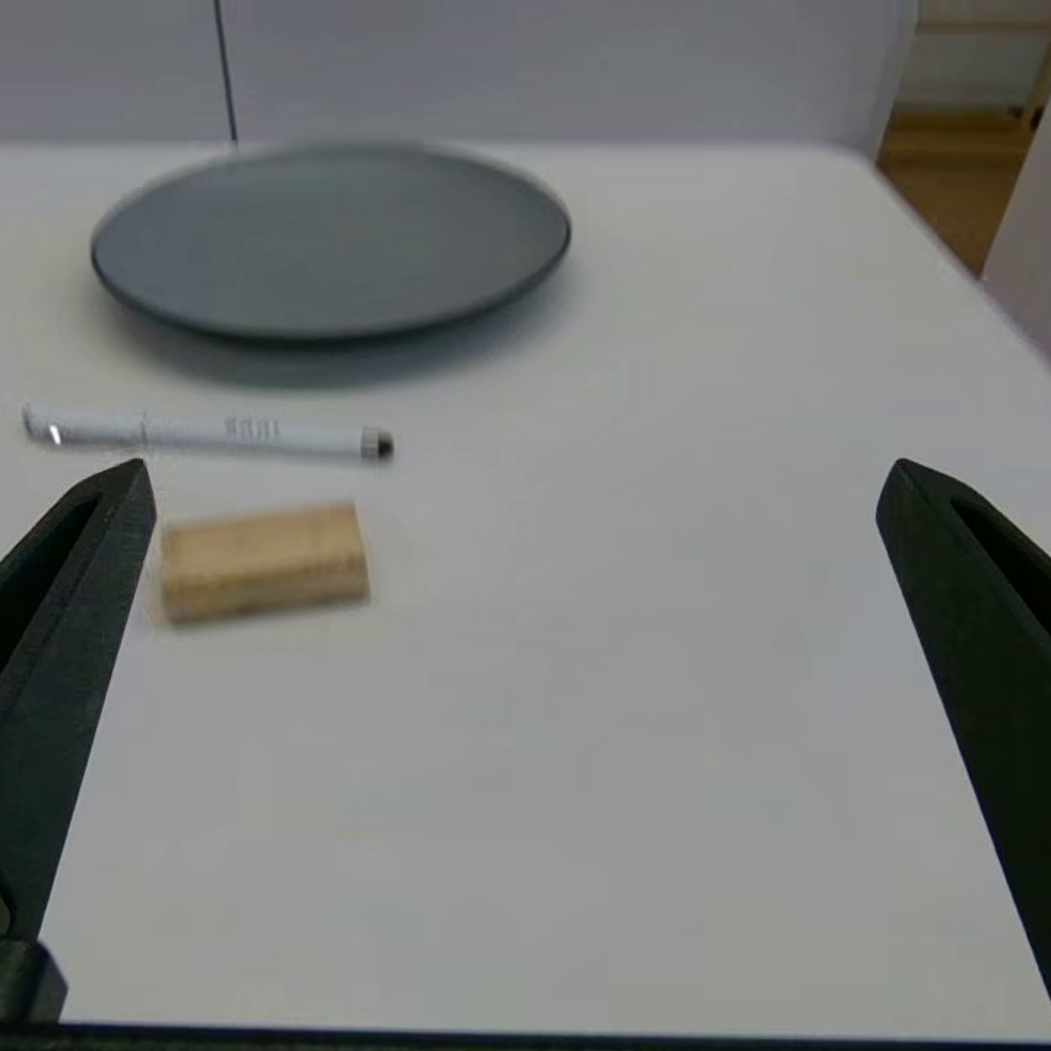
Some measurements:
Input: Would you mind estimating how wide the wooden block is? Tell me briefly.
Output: About 2.8 centimeters across.
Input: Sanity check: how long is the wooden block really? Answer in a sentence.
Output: It's about 5.5 centimeters long.
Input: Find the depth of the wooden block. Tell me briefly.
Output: About 26.1 centimeters.
